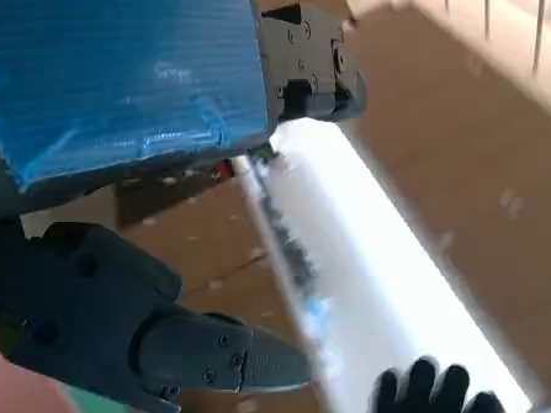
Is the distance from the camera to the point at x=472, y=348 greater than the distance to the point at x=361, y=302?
No.

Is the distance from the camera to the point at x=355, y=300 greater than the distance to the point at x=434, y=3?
No.

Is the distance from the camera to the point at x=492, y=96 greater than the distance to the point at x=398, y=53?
No.

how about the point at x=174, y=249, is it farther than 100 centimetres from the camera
Yes.

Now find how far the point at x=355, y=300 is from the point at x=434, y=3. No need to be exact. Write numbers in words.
Two hundred sixty-four centimetres.

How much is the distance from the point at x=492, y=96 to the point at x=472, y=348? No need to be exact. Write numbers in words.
One hundred thirty-three centimetres.

